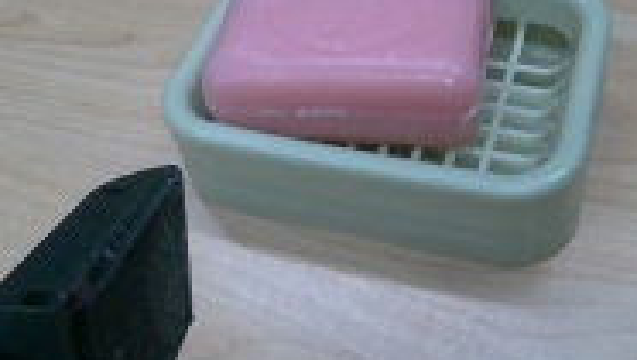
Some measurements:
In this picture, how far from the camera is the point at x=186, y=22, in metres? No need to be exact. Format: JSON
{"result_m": 0.29}
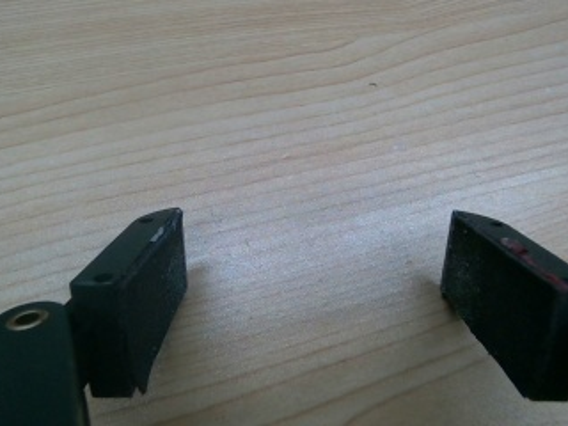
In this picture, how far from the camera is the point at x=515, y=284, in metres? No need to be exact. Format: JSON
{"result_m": 0.07}
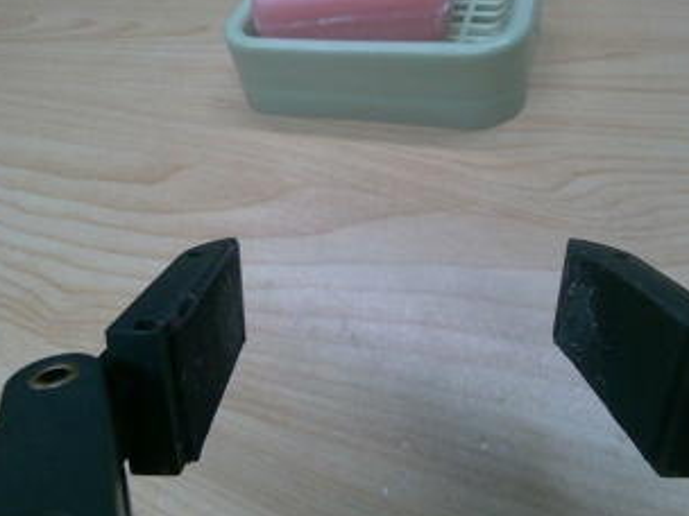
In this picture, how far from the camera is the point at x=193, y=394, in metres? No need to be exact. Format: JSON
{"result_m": 0.08}
